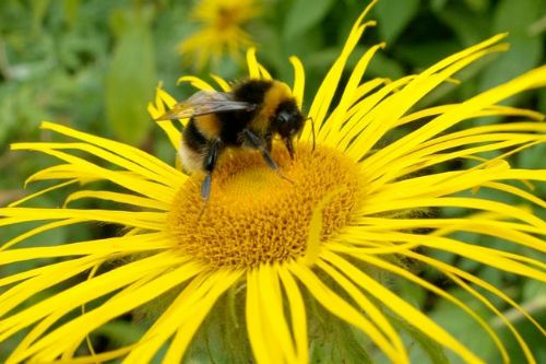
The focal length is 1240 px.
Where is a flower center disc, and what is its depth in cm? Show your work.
Pixel: (264, 207)
Opposite edges: (170, 231), (358, 176)
Apparent size = sqrt((358 - 170)**2 + (231 - 176)**2) = 196 px
Actual size ~ 2.8 cm
Distance from the camera = focal length * actual size / apparent size = 1240 * 2.8 / 196 = 17.7 cm
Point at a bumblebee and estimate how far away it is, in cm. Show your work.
Pixel: (236, 124)
Opposite edges: (181, 141), (297, 105)
Apparent size = sqrt((297 - 181)**2 + (141 - 105)**2) = 121 px
Actual size ~ 1.8 cm
Distance from the camera = focal length * actual size / apparent size = 1240 * 1.8 / 121 = 18.4 cm
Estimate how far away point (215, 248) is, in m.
0.176
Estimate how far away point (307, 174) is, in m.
0.183
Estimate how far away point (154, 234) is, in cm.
18.9
